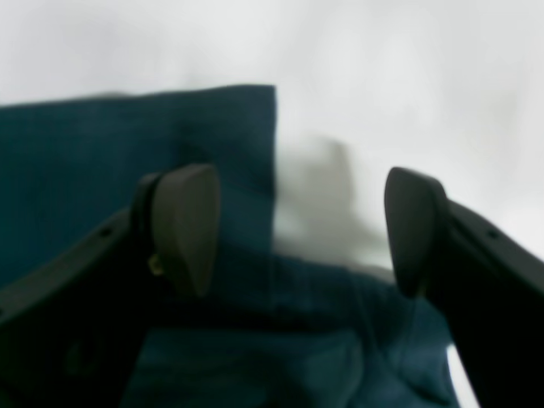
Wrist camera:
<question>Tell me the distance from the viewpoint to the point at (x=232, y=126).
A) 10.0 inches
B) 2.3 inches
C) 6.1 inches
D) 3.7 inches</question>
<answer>C)</answer>
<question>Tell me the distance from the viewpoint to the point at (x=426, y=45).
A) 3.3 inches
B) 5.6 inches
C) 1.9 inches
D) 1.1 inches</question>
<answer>B)</answer>
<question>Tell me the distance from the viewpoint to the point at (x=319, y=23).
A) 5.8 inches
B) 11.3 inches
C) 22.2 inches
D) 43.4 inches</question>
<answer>A)</answer>
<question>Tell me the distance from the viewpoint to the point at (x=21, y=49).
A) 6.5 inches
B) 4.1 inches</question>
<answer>A)</answer>
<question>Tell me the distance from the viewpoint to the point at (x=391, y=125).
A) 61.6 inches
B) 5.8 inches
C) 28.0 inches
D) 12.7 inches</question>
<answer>B)</answer>
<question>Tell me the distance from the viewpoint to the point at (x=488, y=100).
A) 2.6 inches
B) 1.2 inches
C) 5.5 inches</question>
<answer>C)</answer>
